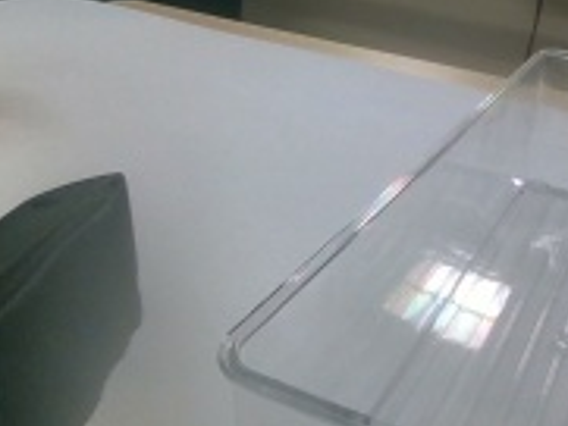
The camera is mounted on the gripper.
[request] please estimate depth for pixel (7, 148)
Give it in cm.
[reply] 39.1
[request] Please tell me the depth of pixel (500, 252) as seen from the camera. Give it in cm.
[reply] 28.6
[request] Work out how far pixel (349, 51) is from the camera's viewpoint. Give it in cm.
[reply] 61.8
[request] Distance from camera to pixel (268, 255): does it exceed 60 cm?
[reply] no
